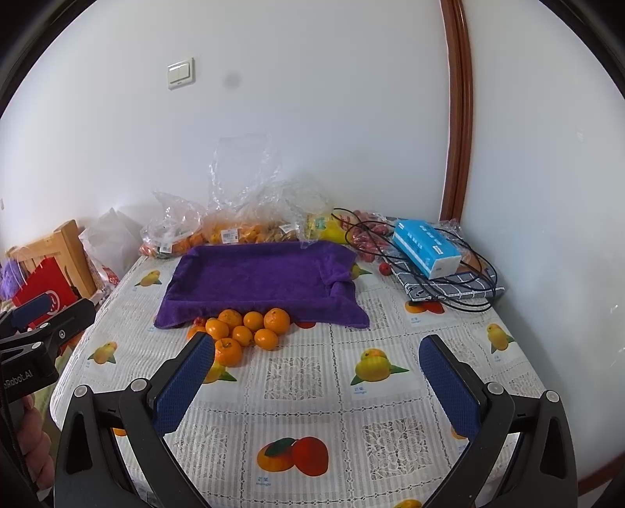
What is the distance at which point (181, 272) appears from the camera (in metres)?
0.46

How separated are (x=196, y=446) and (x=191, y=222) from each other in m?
0.47

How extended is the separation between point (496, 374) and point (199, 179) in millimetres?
847

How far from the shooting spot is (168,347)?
342 millimetres

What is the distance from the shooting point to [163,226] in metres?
0.51

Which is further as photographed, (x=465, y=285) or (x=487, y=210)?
(x=487, y=210)

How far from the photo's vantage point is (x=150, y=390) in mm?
60

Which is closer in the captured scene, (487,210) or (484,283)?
(484,283)

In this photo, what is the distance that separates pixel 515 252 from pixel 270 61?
0.77 meters

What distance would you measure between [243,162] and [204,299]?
0.32 meters

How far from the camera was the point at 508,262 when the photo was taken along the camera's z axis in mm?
441

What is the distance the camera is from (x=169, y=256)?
573 millimetres

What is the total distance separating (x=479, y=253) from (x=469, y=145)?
314 mm

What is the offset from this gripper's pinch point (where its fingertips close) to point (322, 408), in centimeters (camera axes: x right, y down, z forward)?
(0.7, 14.4, 13.9)

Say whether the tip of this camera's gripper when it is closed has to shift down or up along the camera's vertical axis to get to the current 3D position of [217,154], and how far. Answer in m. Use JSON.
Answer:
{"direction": "up", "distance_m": 0.281}

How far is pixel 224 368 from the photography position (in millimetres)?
318

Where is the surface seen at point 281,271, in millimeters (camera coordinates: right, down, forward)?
(-75, 11, 516)

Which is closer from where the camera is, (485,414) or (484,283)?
(485,414)

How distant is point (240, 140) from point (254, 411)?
1.745ft

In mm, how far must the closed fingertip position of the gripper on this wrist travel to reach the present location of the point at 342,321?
272

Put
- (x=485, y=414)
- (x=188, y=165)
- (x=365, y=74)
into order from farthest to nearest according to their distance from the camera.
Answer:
(x=188, y=165)
(x=365, y=74)
(x=485, y=414)

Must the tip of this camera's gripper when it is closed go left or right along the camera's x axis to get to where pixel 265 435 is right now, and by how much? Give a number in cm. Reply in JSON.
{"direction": "left", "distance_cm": 6.3}

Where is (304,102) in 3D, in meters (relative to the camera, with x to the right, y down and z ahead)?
(-0.031, -0.433, 0.530)

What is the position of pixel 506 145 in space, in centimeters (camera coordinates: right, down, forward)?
(45.2, -28.7, 38.2)

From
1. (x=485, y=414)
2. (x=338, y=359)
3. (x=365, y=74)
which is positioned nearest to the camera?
(x=485, y=414)

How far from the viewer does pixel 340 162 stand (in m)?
0.63

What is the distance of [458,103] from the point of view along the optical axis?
1.574ft
